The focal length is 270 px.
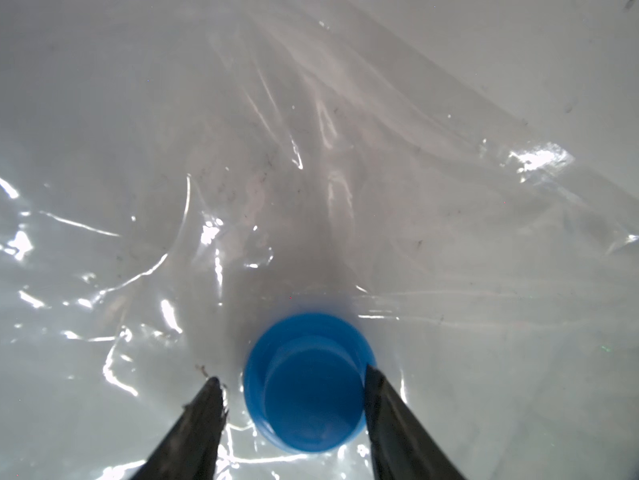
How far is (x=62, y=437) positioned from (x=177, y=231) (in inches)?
3.42

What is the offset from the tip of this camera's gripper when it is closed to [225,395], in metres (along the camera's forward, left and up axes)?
(0.012, 0.029, -0.011)

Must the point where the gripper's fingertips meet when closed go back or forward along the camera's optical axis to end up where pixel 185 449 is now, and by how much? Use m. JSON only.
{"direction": "back", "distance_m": 0.033}

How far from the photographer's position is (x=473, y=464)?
13.4cm

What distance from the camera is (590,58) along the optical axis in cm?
13.0

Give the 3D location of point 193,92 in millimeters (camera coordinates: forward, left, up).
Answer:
(97, 48, 52)

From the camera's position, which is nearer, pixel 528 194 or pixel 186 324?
pixel 186 324

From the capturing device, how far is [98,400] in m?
0.098

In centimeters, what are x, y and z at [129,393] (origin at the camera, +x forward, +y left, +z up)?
(10.0, 7.5, -5.7)

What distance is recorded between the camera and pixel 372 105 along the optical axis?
0.111m

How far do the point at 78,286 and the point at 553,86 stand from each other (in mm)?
212

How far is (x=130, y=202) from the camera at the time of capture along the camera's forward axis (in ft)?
0.311

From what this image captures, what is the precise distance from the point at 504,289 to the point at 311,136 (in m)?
0.107

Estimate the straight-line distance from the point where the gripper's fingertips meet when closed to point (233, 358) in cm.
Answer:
2.8

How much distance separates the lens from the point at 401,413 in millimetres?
79

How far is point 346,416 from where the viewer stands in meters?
0.094

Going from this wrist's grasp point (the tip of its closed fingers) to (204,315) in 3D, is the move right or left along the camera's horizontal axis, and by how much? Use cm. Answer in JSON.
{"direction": "left", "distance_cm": 3.7}

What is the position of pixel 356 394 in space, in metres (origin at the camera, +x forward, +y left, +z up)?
(0.095, -0.012, -0.049)

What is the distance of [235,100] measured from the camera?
3.94 inches

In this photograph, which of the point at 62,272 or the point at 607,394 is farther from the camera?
the point at 607,394

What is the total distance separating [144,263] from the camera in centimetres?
9.7

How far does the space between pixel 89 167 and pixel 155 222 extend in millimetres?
30

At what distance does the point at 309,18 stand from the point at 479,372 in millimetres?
159

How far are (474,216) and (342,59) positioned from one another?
0.273 ft

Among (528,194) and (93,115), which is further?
(528,194)
